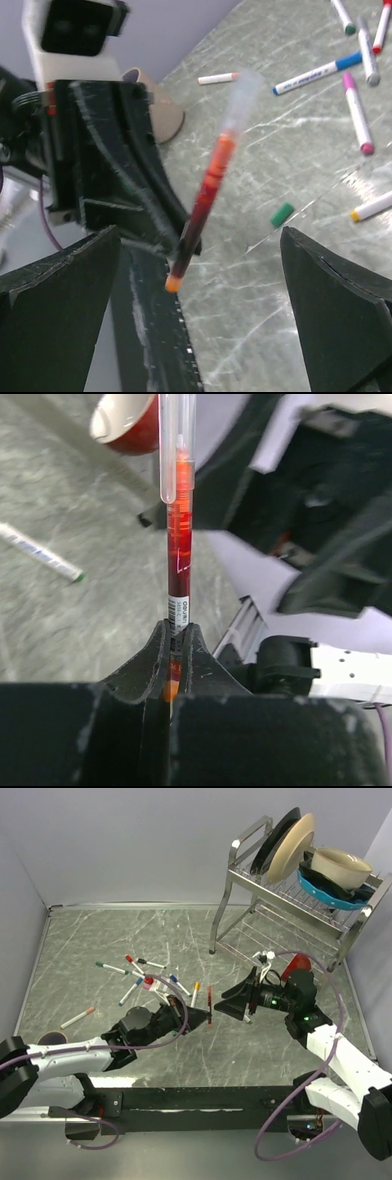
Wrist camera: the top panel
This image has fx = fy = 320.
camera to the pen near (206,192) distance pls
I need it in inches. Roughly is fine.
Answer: About 6 in from the camera.
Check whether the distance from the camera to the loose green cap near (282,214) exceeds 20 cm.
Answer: yes
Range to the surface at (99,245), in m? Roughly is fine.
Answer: That's 0.13 m.
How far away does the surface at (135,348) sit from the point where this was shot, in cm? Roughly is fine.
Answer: Approximately 42 cm.
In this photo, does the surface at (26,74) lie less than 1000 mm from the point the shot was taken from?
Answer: yes
